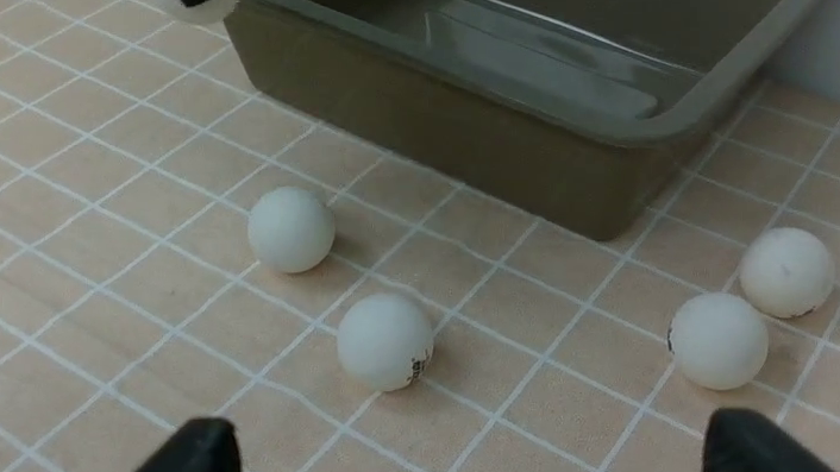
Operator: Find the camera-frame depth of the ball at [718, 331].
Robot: Estimated at 43.1 cm.
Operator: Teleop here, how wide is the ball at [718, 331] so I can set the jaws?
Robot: I'd put it at 3.9 cm.
